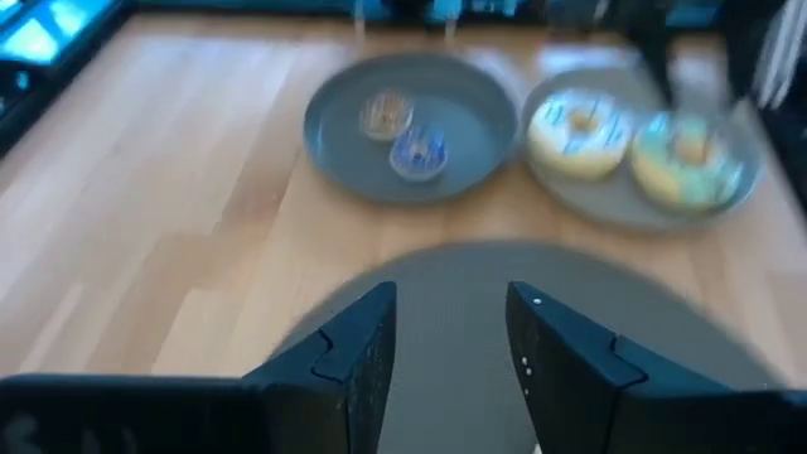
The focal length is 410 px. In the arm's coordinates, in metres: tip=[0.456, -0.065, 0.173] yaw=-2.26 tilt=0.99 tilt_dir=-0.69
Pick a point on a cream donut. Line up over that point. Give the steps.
Cream donut: at (579, 133)
Going straight down, the gripper lands at: (426, 433)
Offset right in the image ≈ 0.136 m
Offset up in the image ≈ 0.225 m
Image right, in the arm's axes = (cos(yaw), sin(yaw)) = (cos(-2.26), sin(-2.26)) = (-0.636, -0.772)
Image up, in the arm's axes = (-sin(yaw), cos(yaw)) = (0.772, -0.636)
Move = offset right * image right + offset up * image up = 0.136 * (-0.636, -0.772) + 0.225 * (0.772, -0.636) = (0.087, -0.248) m
Goal = tip + move = (0.456, -0.065) + (0.087, -0.248) = (0.543, -0.313) m
Length of the move = sqrt(0.087^2 + (-0.248)^2) = 0.263 m
Lined up before the move (within 0.02 m)? 0.263 >= 0.02, so no
